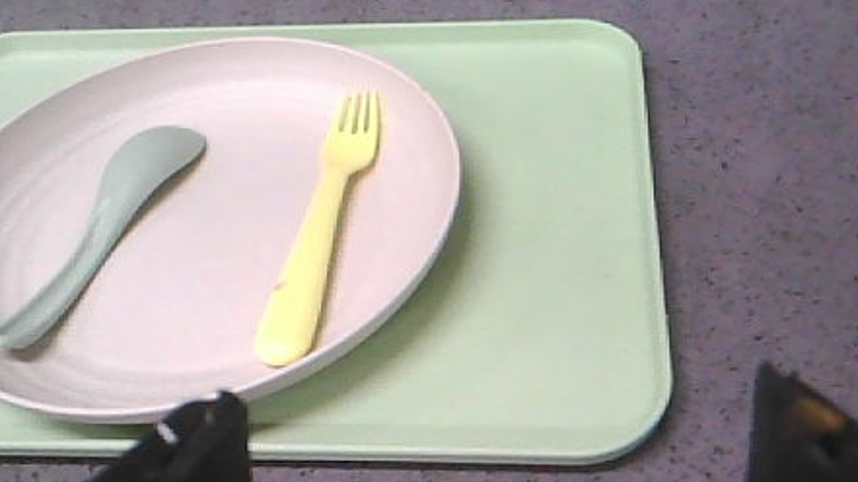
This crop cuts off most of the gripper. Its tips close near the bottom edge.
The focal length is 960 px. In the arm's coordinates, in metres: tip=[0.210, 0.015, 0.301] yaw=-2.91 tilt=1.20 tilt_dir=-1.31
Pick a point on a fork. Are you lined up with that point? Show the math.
Fork: pixel (292, 313)
Going straight down, the gripper lands: below the picture
Gap right in the picture ~ -0.095 m
Gap up in the picture ~ 0.183 m
Picture right, in the arm's axes = (cos(yaw), sin(yaw)) = (cos(-2.91), sin(-2.91)) = (-0.973, -0.230)
Picture up, in the arm's axes = (-sin(yaw), cos(yaw)) = (0.230, -0.973)
Move = gap right * picture right + gap up * picture up = -0.095 * (-0.973, -0.230) + 0.183 * (0.230, -0.973) = (0.135, -0.156) m
New position = tip + move = (0.210, 0.015) + (0.135, -0.156) = (0.345, -0.141) m
Distance to move = sqrt(0.135**2 + (-0.156)**2) = 0.206 m
Lined up (within 0.02 m)? 0.206 >= 0.02, so no
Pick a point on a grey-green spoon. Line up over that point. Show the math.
Grey-green spoon: pixel (154, 154)
Going straight down, the gripper lands: below the picture
Gap right in the picture ~ -0.168 m
Gap up in the picture ~ 0.276 m
Picture right, in the arm's axes = (cos(yaw), sin(yaw)) = (cos(-2.91), sin(-2.91)) = (-0.973, -0.230)
Picture up, in the arm's axes = (-sin(yaw), cos(yaw)) = (0.230, -0.973)
Move = gap right * picture right + gap up * picture up = -0.168 * (-0.973, -0.230) + 0.276 * (0.230, -0.973) = (0.227, -0.230) m
New position = tip + move = (0.210, 0.015) + (0.227, -0.230) = (0.437, -0.215) m
Distance to move = sqrt(0.227**2 + (-0.230)**2) = 0.323 m
Lined up to begin with (within 0.02 m)? 0.323 >= 0.02, so no
